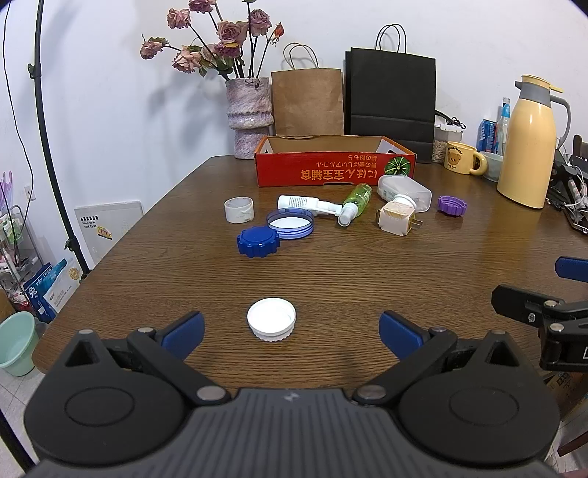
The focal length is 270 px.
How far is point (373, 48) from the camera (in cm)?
65.8
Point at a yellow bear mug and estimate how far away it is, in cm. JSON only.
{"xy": [460, 156], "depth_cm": 63.2}
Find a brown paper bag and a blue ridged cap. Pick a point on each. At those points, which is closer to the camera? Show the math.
Brown paper bag: at (307, 97), depth ≈ 70.6 cm
Blue ridged cap: at (258, 241), depth ≈ 32.9 cm
Comparison: 32.9 < 70.6
Closer: blue ridged cap
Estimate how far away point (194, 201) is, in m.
0.499
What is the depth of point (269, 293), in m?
0.275
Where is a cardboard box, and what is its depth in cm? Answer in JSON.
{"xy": [305, 160], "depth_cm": 51.2}
